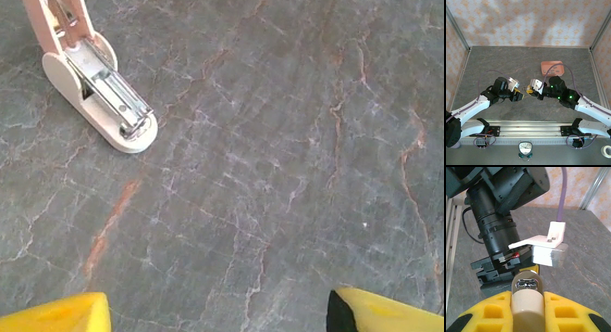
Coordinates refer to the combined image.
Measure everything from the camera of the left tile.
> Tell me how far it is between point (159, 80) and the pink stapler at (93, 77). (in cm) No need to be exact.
My estimate is 5 cm.
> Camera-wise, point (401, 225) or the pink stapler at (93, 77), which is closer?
Looks like the pink stapler at (93, 77).
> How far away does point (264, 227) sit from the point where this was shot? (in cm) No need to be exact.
Estimated at 25 cm.
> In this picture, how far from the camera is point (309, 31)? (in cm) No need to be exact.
It's roughly 32 cm from the lens.
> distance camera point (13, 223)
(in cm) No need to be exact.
Close to 19 cm.
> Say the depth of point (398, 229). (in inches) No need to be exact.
Somewhere near 12 in.
